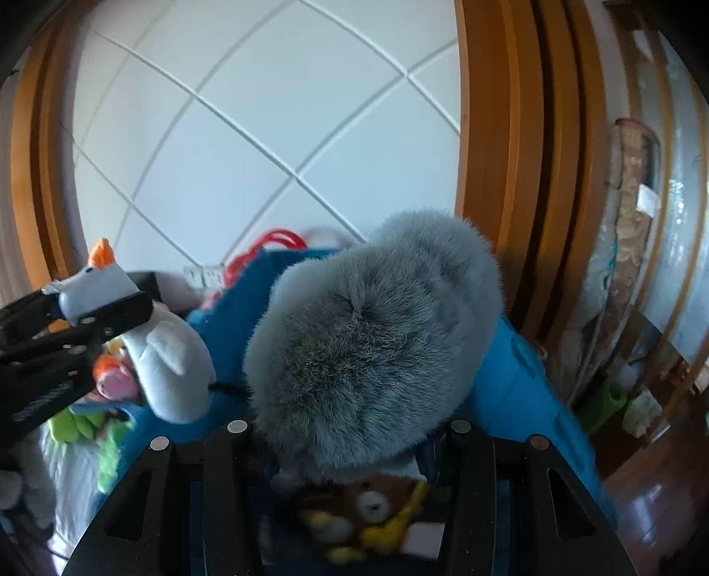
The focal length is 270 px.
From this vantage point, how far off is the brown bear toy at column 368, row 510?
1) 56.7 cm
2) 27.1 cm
2
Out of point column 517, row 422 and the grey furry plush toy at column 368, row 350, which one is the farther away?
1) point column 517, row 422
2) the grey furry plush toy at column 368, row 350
1
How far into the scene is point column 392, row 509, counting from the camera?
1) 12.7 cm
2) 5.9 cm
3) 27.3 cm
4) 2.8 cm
3
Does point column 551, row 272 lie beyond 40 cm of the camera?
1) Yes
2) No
1
